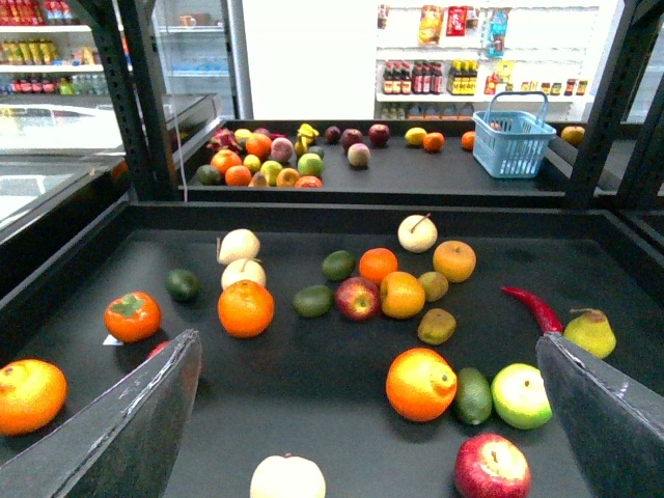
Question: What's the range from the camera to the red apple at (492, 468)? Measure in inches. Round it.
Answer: Around 18 in

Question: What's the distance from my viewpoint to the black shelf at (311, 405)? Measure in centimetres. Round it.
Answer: Around 61 cm

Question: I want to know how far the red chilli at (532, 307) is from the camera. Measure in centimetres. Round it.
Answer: Around 78 cm

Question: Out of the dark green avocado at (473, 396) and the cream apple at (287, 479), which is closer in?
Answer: The cream apple

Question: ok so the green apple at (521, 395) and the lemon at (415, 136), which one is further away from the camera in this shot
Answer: The lemon

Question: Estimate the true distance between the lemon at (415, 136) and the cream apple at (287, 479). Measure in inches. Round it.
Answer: Around 62 in

